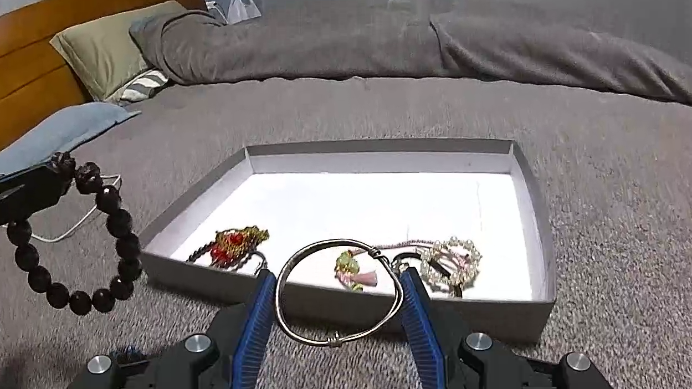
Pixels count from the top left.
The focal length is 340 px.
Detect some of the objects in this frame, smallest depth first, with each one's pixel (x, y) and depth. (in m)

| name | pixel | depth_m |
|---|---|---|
| white pearl bracelet | [466, 274] | 0.202 |
| gray shallow box | [384, 192] | 0.315 |
| green pillow | [102, 52] | 0.998 |

